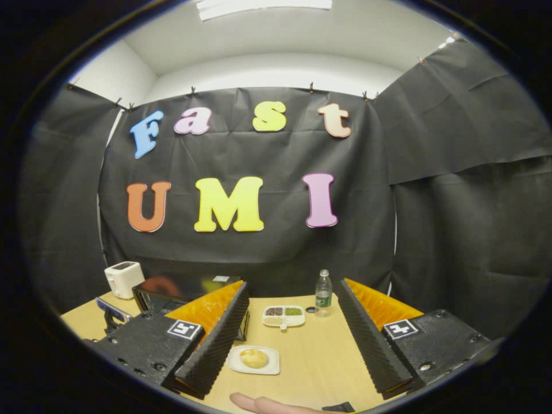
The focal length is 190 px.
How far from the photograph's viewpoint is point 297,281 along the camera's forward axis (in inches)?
35.75

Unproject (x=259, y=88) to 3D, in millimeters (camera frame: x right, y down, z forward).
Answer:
(-139, -948, 1053)

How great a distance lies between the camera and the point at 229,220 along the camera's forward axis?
91.4 centimetres

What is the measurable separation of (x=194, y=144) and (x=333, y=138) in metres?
0.829

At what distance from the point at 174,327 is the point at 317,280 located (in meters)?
0.969

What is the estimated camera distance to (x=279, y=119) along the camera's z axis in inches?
40.74

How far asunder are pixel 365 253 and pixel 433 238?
409 millimetres

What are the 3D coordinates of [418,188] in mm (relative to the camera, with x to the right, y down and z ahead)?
(723, -114, 741)

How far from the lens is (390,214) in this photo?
95.4cm

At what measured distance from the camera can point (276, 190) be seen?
38.35 inches

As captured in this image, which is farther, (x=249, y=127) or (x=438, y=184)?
(x=249, y=127)

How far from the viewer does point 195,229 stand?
88.1 centimetres

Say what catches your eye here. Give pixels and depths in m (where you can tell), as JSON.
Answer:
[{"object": "bottle", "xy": [322, 293], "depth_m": 0.594}, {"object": "bun", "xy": [254, 357]}]

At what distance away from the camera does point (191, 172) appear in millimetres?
921

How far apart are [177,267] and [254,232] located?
479mm

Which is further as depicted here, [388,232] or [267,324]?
[388,232]

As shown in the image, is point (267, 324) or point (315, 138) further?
point (315, 138)

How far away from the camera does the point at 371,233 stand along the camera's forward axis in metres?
0.945
